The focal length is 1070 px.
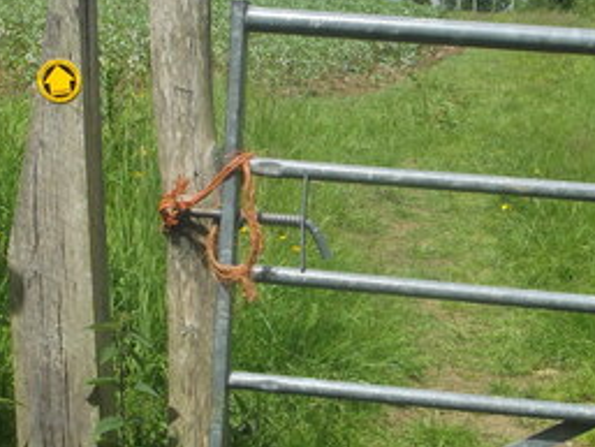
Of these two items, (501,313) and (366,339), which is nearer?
(366,339)

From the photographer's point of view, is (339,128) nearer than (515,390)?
No

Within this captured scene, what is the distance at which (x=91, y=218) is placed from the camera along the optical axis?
8.48 feet

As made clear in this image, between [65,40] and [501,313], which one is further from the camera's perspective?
[501,313]

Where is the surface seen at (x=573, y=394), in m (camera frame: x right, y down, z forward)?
(1.19, 0.74, 4.59)

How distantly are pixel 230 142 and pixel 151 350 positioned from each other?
2.88ft

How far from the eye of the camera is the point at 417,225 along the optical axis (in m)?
7.46

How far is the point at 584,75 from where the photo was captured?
44.5ft

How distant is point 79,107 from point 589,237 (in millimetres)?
4443

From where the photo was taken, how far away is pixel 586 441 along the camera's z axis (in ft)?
13.7

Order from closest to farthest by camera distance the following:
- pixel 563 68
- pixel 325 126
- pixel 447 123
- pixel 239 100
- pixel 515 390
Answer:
pixel 239 100 → pixel 515 390 → pixel 325 126 → pixel 447 123 → pixel 563 68

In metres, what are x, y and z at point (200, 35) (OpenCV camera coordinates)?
(-0.22, -0.43, 2.47)

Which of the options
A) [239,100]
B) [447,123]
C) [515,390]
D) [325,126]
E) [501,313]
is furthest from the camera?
[447,123]

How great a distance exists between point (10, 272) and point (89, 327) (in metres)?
0.25

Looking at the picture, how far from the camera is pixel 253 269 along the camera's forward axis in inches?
96.6

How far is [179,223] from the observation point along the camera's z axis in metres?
2.53

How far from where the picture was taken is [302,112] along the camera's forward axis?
29.8ft

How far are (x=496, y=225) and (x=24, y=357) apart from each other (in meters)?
5.01

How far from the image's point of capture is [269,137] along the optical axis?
23.7 feet

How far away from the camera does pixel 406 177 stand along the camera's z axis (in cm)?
229

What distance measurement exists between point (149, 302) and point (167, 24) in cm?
158

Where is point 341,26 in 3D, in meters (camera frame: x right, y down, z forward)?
(0.10, -0.42, 2.28)

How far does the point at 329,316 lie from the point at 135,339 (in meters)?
2.03
